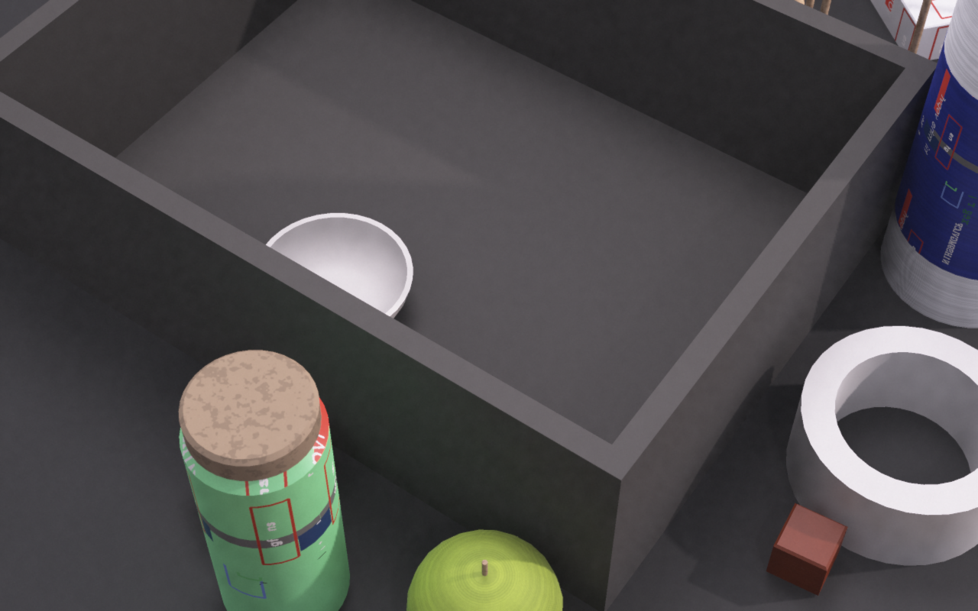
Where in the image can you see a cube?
(806,549)

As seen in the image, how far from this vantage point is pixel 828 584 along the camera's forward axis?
75.8cm

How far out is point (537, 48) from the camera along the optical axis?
96.3cm

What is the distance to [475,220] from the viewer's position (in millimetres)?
894

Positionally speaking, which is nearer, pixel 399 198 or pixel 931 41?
pixel 399 198

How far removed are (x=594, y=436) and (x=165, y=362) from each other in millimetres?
275

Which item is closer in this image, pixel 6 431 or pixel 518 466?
pixel 518 466

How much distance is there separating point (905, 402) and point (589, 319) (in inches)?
6.65

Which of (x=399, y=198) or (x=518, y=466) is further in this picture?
(x=399, y=198)

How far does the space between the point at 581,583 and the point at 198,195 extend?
0.33 meters

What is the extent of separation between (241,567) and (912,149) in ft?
1.31

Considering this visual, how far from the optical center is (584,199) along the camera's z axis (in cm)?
90.3

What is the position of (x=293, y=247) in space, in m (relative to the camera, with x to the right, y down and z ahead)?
(-0.106, -0.031, 0.858)

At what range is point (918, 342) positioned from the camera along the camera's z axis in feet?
2.58

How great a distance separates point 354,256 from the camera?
0.87 meters

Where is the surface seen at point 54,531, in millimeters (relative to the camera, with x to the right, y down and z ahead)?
(-211, 110, 775)

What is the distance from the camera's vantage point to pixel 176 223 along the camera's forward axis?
0.74m

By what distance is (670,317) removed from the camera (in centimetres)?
85.2
